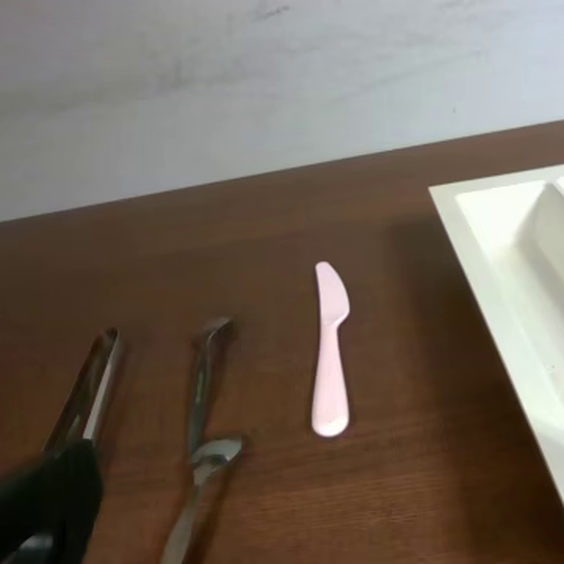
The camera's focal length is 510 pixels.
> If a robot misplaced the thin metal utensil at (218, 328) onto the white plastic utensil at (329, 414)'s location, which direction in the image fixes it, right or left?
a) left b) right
a
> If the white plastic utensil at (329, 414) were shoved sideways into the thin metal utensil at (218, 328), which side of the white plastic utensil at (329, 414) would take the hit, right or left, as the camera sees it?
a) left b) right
a
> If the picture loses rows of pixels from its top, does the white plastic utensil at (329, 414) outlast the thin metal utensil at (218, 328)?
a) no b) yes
b
